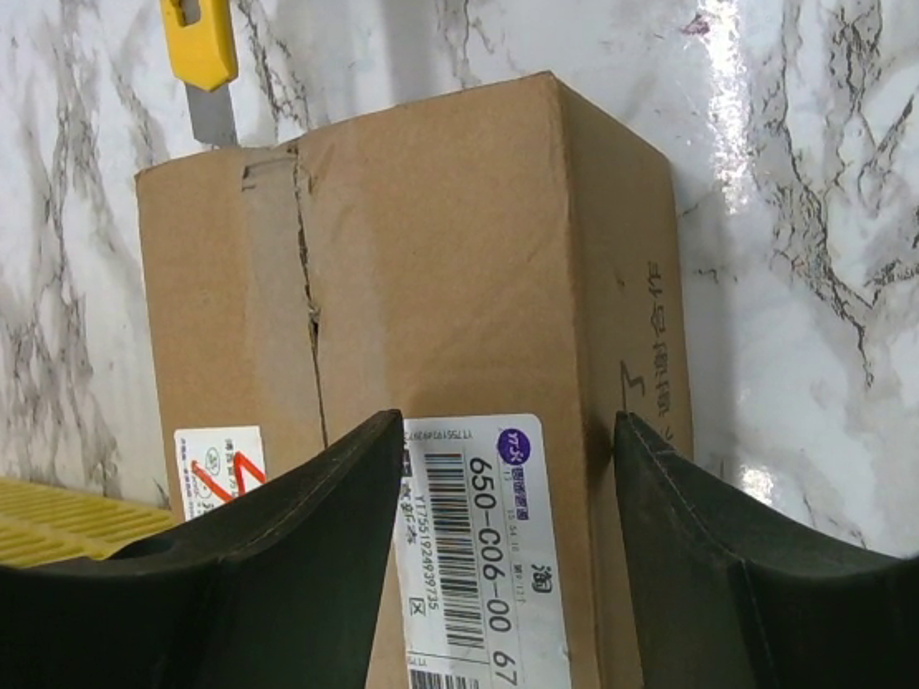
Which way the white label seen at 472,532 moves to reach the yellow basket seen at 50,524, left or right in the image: left.
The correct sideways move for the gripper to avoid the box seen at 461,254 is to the right.
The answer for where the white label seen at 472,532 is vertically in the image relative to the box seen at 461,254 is down.
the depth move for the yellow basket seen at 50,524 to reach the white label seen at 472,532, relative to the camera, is closer
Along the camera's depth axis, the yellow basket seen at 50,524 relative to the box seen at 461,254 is farther.
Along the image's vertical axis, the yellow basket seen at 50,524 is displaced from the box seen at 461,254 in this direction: down.
